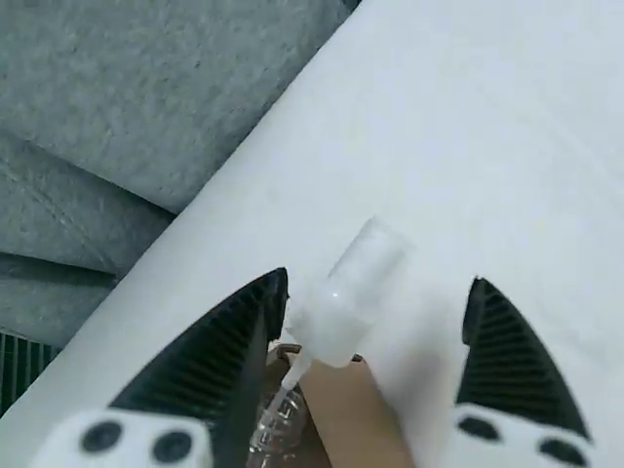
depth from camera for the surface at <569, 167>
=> Close to 165 millimeters.
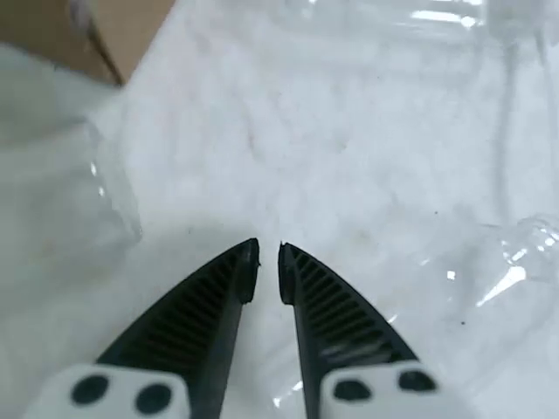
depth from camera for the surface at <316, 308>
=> Close to 104 millimeters.
